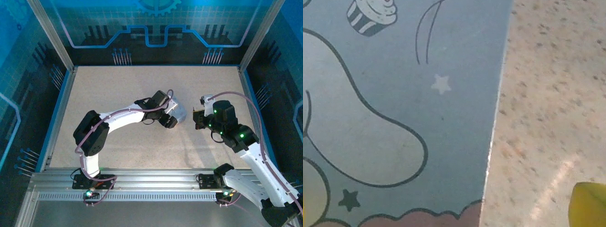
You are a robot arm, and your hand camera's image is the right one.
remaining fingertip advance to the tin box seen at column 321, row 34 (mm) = 27
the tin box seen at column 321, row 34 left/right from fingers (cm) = left by 3.3
